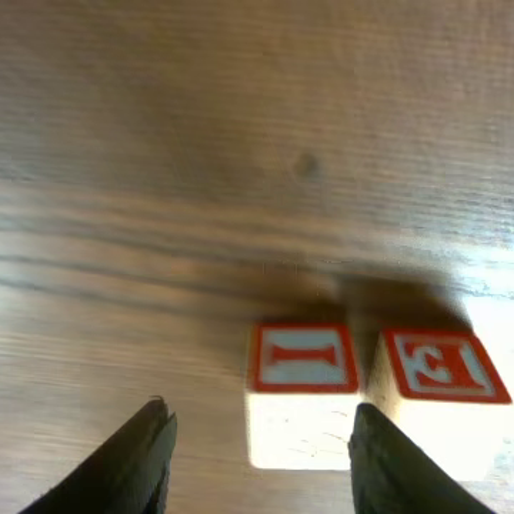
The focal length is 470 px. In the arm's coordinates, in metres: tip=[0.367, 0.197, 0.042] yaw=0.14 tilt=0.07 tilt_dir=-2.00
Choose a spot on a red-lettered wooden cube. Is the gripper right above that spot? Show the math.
Red-lettered wooden cube: at (301, 371)
Going straight down, the gripper lands at: (265, 292)
Offset right in the picture ≈ 0.010 m
Offset up in the picture ≈ -0.012 m
Picture right, in the arm's axes = (cos(yaw), sin(yaw)) = (cos(0.14), sin(0.14)) = (0.990, 0.140)
Picture up, in the arm's axes = (-sin(yaw), cos(yaw)) = (-0.140, 0.990)
Move = offset right · picture right + offset up · picture up = 0.010 · (0.990, 0.140) + (-0.012) · (-0.140, 0.990) = (0.012, -0.010) m
Target = tip + move = (0.367, 0.197) + (0.012, -0.010) = (0.379, 0.187) m
Length of the move = √(0.012² + (-0.010)²) = 0.016 m
Lined up (within 0.02 m)? 0.016 < 0.02, so yes
